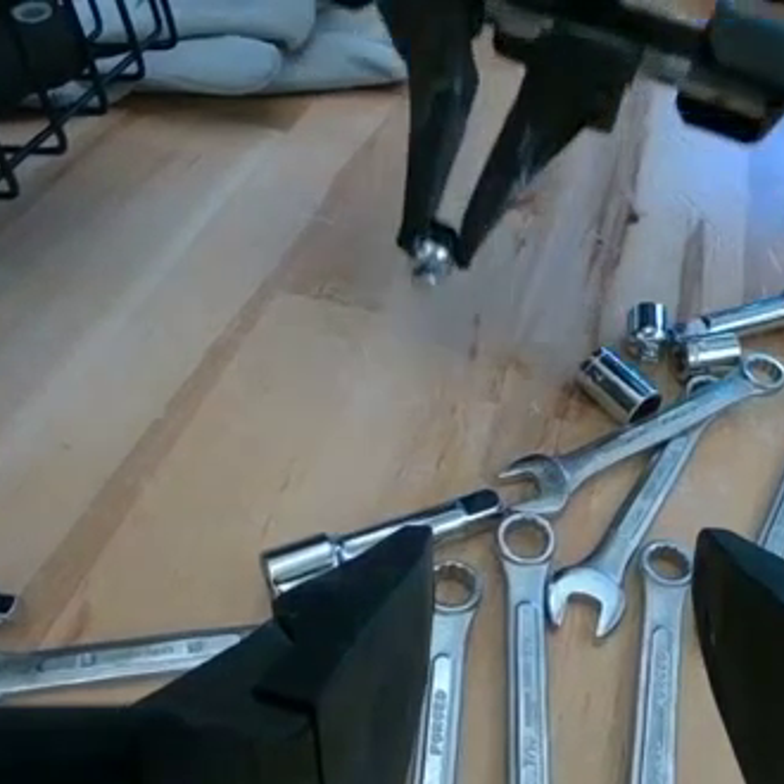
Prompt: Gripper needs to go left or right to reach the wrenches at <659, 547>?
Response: right

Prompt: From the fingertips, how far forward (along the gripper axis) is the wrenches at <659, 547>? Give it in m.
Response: 0.110

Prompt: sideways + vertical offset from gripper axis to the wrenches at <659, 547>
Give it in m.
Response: 0.045 to the right; 0.056 down

